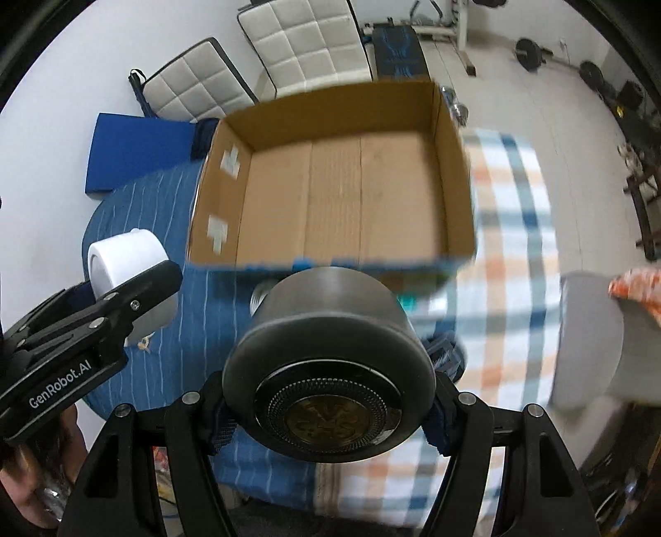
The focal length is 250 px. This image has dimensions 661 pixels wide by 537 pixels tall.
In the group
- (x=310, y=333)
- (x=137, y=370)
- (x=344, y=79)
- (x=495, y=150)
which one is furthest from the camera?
(x=344, y=79)

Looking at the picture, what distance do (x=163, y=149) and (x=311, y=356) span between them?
0.969 metres

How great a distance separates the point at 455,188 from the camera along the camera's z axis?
26.2cm

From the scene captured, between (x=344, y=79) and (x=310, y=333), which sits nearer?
(x=310, y=333)

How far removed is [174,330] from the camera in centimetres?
42.3

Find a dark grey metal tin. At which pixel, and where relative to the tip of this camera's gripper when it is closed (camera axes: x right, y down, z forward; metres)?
(329,372), offset (-0.001, -0.011, -0.063)

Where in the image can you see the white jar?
(124,256)

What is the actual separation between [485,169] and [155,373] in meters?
0.721

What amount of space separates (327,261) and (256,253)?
0.377 ft

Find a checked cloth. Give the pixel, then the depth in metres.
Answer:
(508, 231), 0.286 metres

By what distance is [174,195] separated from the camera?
18.55 inches

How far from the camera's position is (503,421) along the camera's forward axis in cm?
6.0

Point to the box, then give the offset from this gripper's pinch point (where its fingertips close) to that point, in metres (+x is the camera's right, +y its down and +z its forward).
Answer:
[343, 194], offset (0.022, -0.162, 0.230)

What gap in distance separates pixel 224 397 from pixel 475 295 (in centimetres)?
31.4

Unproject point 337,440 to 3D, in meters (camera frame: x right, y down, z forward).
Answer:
(0.003, 0.056, 0.077)

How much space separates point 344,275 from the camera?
0.092m

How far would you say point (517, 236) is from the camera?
28.1 cm

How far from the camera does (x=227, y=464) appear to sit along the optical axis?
13.97 inches

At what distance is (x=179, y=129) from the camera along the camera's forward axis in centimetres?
70.0

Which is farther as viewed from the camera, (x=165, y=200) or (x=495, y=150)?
(x=165, y=200)

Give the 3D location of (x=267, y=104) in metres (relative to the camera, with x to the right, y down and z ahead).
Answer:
(-0.090, -0.263, 0.308)
